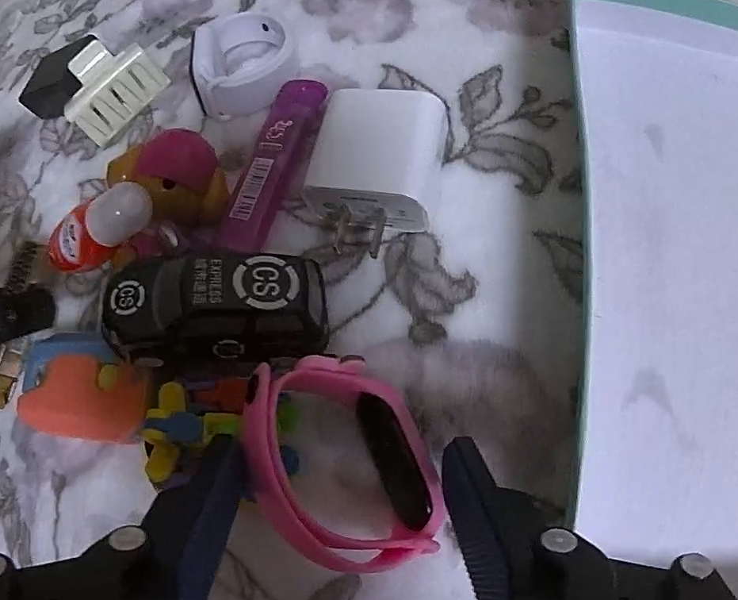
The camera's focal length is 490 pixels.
Query: Depth of the spot at pixel <330, 168> from the viewer, in centimeters?
Result: Maybe 15.1 centimeters.
Query: Need depth of the spot at pixel <577, 251> from the camera. Use centimeters.
Result: Around 15.3 centimeters.
Query: I need to know which of the spot at pixel <546, 312> and the spot at pixel <258, 215> is farther from the camera.
Result: The spot at pixel <258, 215>, it's more distant.
Query: I need to know which is nearer the camera, the spot at pixel <457, 195> or the spot at pixel <656, 441>.
Result: The spot at pixel <656, 441> is the nearer one.
Query: Say the depth of the spot at pixel <226, 381>. Use centimeters.
Result: The depth is 14.1 centimeters.
